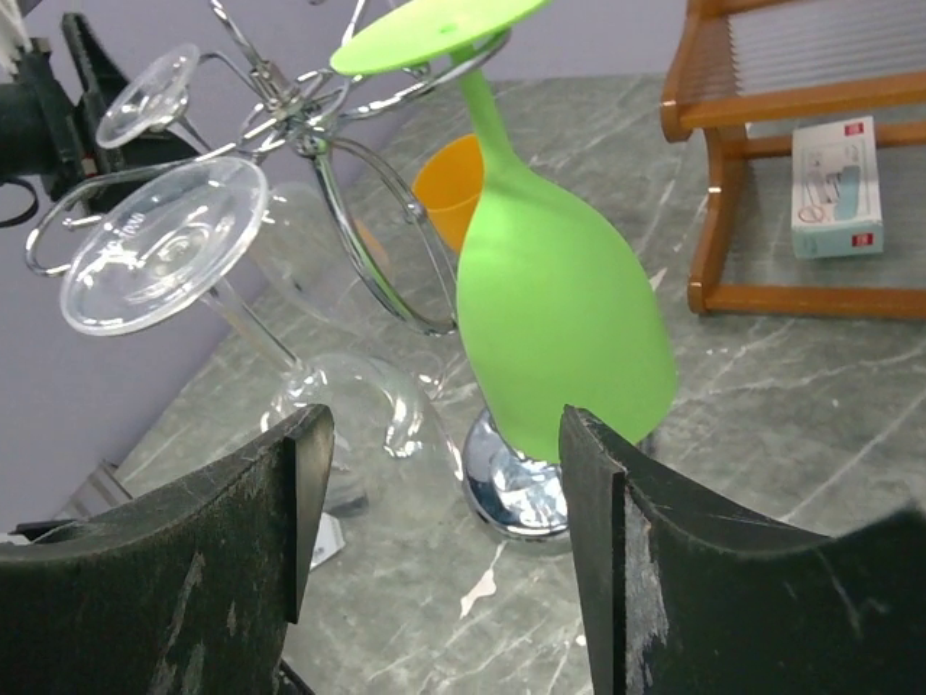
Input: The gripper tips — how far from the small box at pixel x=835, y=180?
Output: 42.8cm.
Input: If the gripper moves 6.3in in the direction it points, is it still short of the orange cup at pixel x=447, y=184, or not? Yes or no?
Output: Yes.
